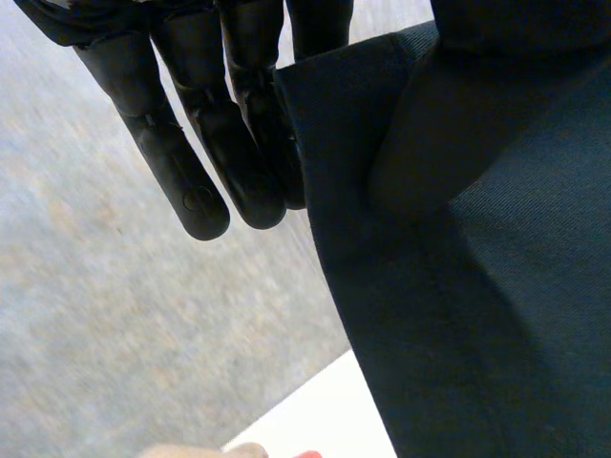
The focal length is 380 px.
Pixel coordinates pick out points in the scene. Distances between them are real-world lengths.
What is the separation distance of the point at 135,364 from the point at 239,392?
168mm

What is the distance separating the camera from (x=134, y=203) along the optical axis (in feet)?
1.90

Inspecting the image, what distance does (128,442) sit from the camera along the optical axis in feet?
1.83

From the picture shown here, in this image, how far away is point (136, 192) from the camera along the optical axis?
1.905ft

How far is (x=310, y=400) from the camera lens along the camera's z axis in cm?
57.5

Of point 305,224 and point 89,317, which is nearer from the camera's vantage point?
point 89,317

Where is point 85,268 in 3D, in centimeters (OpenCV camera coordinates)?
(-32.9, 5.4, 55.4)

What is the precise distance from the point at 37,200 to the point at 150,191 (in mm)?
155

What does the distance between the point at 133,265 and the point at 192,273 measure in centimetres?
8.9

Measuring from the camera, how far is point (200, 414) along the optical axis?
588 millimetres

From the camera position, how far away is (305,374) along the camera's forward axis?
2.096 ft

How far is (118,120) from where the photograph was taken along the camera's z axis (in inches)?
22.81

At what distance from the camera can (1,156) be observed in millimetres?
532

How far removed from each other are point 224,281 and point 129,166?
0.23m

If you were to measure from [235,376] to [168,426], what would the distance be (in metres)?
0.12

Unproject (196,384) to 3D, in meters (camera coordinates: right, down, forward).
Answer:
(-0.174, 0.240, 0.589)

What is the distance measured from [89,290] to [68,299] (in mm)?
30

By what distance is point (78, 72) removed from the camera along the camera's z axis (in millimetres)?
568

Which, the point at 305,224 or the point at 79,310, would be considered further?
the point at 305,224

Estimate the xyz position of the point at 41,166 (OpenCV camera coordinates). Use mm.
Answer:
(-389, -97, 546)
